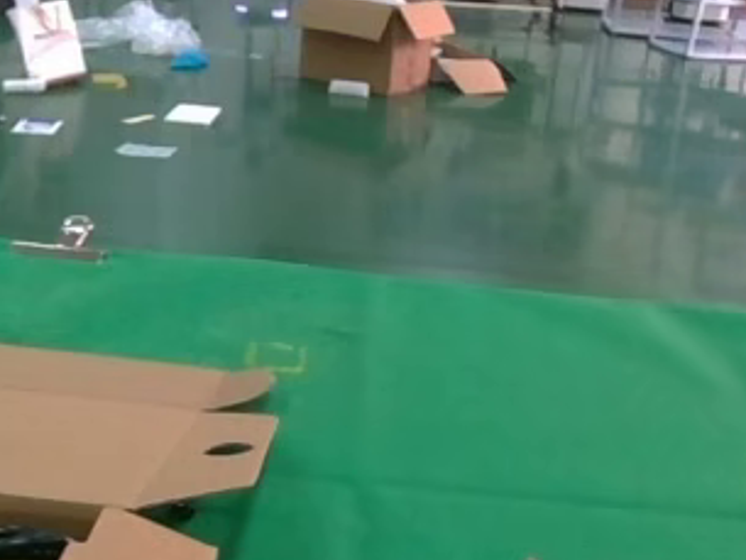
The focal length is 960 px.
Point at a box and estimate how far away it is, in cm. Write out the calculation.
Position in the image: (375, 42)
Opposite edges: (301, 39), (430, 50)
Size in the image = √((430 − 301)² + (50 − 39)²) = 129 px
Real size ≈ 56.8 cm
Depth = focal length × real size / size in the image = 960 × 56.8 / 129 = 422.7 cm
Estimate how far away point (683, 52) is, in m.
5.07
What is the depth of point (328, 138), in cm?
365.4
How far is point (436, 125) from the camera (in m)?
3.89
